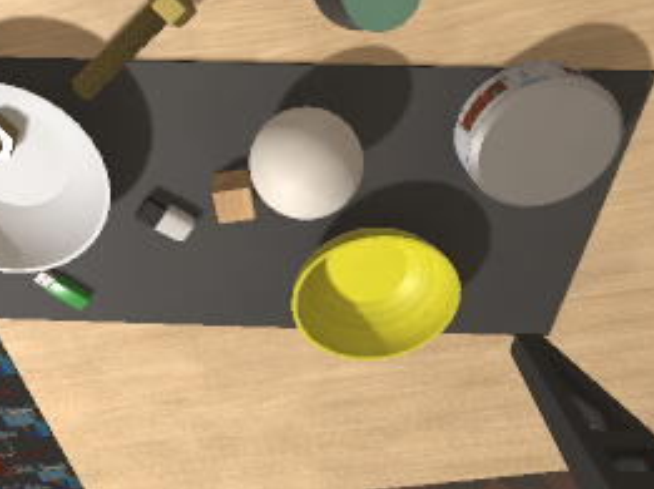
Estimate depth: the plug at pixel (166,219).
A. 28.0 centimetres
B. 39.6 centimetres
C. 19.7 centimetres
B
Estimate depth: the block at pixel (234,196).
A. 37.9 centimetres
B. 71.6 centimetres
A
Estimate depth: the spot at (509,254).
A. 20.0 centimetres
B. 30.6 centimetres
C. 47.0 centimetres
C
Estimate depth: the spot at (126,257).
A. 79.3 centimetres
B. 42.6 centimetres
C. 22.9 centimetres
B
Estimate depth: the bolt at pixel (159,13).
A. 15.6 centimetres
B. 8.1 centimetres
C. 4.2 centimetres
D. 30.0 centimetres
D
Estimate depth: the ball at pixel (306,164).
A. 119.7 centimetres
B. 62.6 centimetres
C. 32.8 centimetres
D. 17.2 centimetres
C
